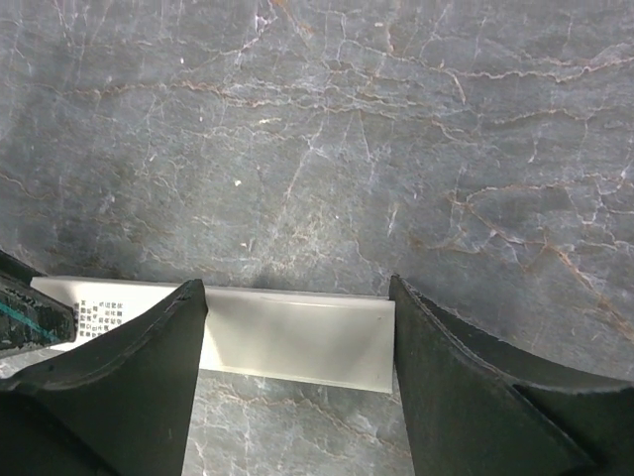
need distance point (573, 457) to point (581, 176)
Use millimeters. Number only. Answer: 118
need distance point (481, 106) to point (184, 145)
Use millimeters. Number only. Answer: 120
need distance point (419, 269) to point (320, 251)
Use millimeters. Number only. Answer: 38
